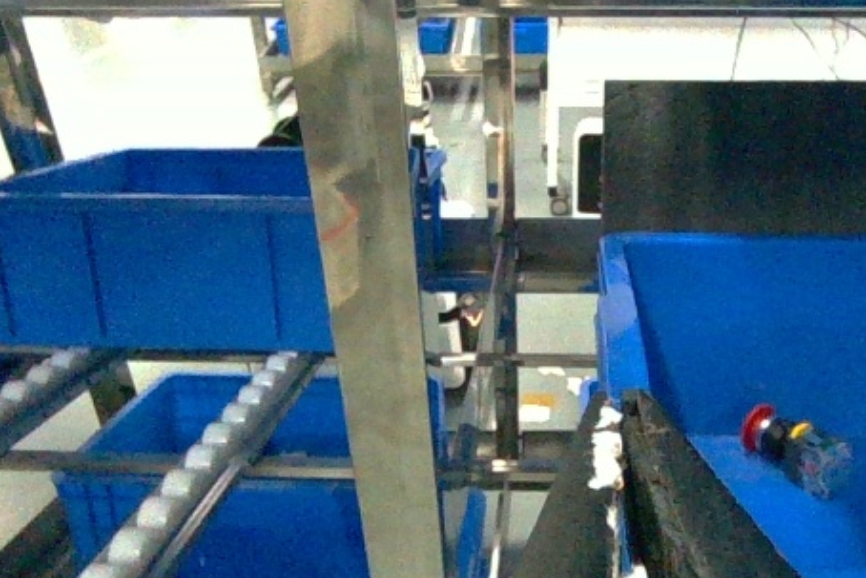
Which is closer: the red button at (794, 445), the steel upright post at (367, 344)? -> the steel upright post
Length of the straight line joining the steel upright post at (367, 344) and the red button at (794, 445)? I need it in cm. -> about 35.4 centimetres
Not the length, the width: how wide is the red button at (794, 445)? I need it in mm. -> about 39 millimetres
